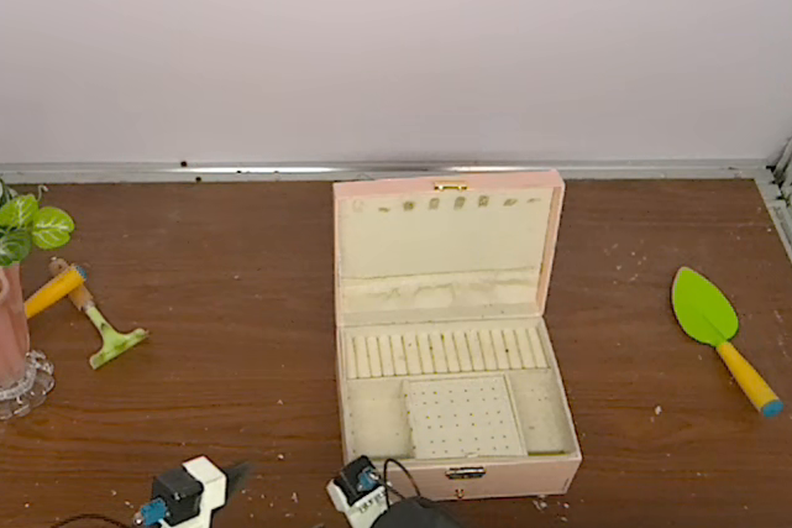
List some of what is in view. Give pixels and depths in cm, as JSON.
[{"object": "yellow green toy rake", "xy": [114, 343], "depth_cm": 105.6}, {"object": "green toy trowel yellow handle", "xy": [702, 309], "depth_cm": 109.1}]
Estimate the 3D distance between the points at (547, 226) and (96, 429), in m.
0.54
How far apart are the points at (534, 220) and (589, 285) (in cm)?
24.6
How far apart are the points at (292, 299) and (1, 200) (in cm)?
40.0
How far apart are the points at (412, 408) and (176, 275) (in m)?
0.38
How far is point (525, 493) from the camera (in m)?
0.93
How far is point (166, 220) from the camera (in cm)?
119.6
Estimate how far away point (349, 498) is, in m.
0.77
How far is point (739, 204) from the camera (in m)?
1.21
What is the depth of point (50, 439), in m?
0.99
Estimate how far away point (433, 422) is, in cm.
91.1
